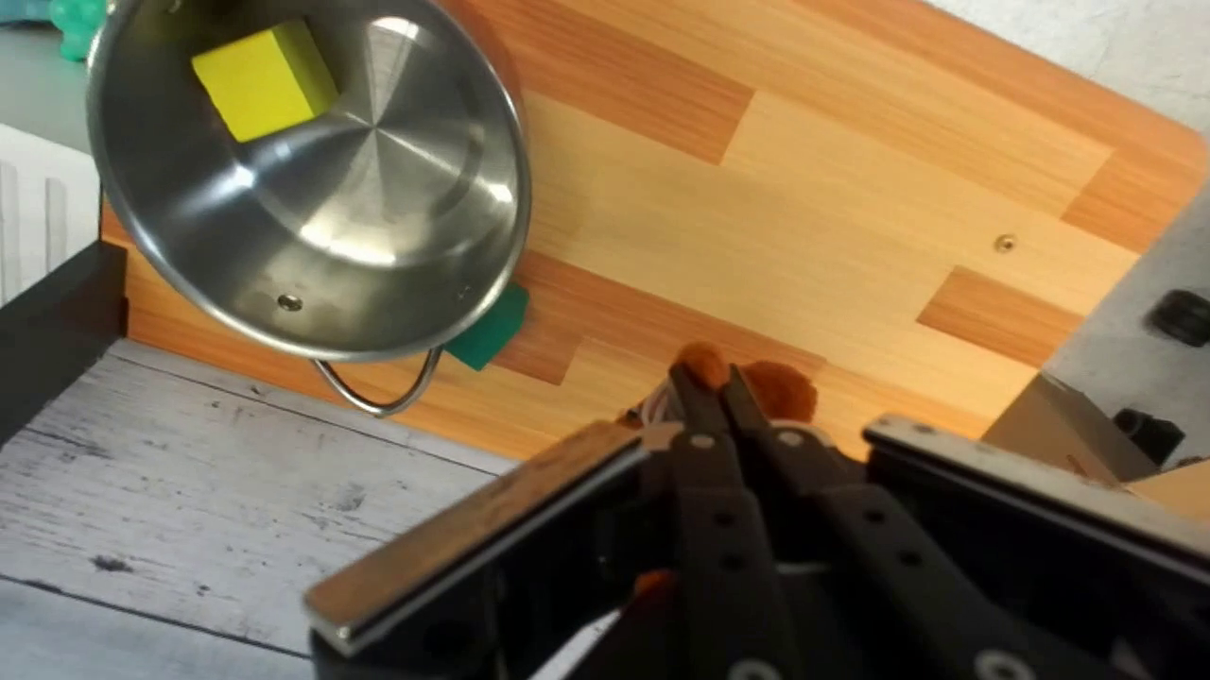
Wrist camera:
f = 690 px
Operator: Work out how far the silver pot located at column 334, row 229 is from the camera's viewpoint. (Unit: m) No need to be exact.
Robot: 0.27 metres
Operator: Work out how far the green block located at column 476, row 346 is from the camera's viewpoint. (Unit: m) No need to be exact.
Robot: 0.29 metres
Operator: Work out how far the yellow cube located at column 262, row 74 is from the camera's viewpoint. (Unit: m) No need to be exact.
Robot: 0.23 metres
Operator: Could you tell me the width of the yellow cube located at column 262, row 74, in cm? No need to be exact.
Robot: 4 centimetres
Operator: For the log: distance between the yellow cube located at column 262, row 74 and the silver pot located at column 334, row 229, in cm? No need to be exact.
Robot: 6 centimetres
